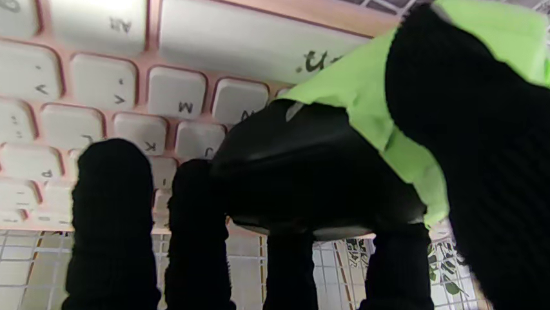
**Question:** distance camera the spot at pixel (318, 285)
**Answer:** 42.0 cm

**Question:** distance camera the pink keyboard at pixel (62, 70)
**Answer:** 9.7 cm

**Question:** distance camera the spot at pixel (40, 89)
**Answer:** 10.0 cm

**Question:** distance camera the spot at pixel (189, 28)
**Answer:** 9.1 cm

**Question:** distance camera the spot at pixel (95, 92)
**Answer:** 10.4 cm

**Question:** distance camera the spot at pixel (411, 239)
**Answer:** 13.5 cm

